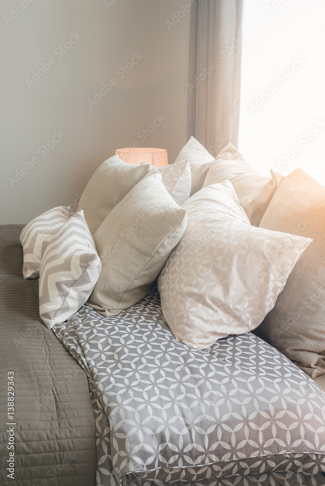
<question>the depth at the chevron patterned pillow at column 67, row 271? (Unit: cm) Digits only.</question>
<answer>190.3</answer>
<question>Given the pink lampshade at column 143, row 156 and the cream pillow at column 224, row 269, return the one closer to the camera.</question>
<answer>cream pillow</answer>
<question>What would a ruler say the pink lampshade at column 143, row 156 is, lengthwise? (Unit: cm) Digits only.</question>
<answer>32.2</answer>
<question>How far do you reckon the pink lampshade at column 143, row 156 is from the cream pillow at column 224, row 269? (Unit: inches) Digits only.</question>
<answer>69.3</answer>
